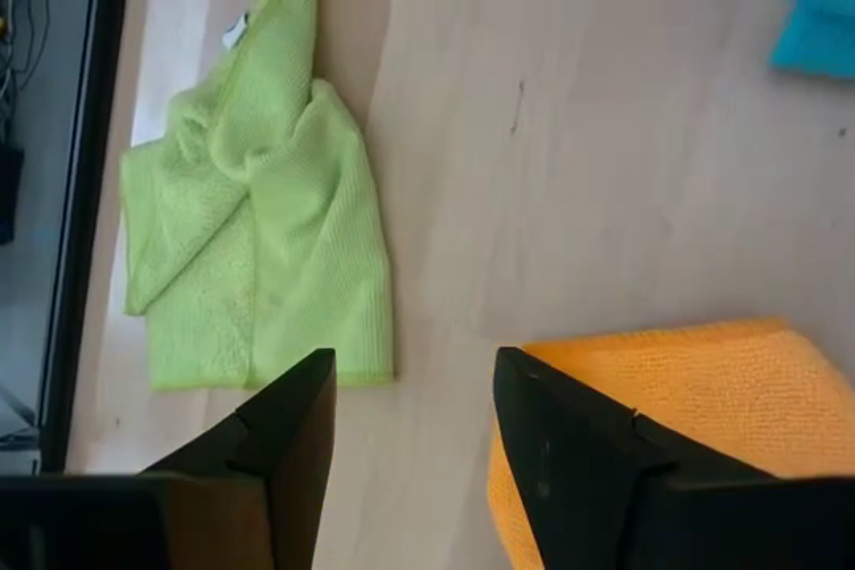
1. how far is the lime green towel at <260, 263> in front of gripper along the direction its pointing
About 7.0 inches.
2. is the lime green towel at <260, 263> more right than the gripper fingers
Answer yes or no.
No.
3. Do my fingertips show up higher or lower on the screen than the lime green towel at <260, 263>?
Lower.
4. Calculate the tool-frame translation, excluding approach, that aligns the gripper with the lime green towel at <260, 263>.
Left 2.7 inches, down 1.1 inches.
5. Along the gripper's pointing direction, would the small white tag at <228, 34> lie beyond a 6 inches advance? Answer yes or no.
Yes.
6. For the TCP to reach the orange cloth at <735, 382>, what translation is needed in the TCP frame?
Right 4.2 inches, down 1.0 inches, forward 1.7 inches.
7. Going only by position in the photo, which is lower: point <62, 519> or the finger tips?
Point <62, 519>.
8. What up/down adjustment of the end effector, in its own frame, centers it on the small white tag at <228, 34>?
Up 3.8 inches.
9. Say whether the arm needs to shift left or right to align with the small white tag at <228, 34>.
Left.
